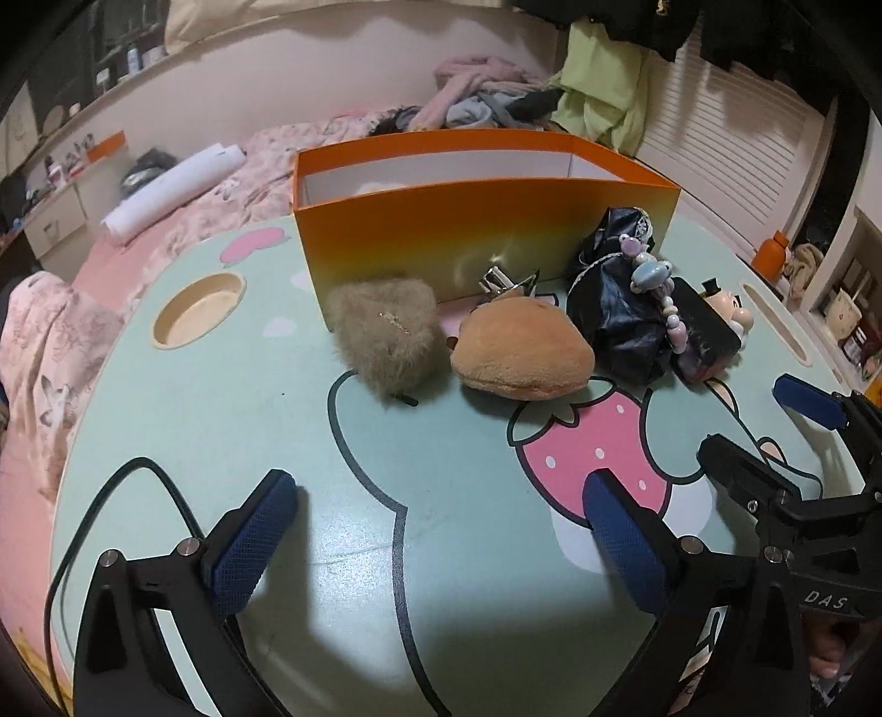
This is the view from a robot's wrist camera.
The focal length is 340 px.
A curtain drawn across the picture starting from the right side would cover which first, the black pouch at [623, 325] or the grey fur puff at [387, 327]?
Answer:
the black pouch
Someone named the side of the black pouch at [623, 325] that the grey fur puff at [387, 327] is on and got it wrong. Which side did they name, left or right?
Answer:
right
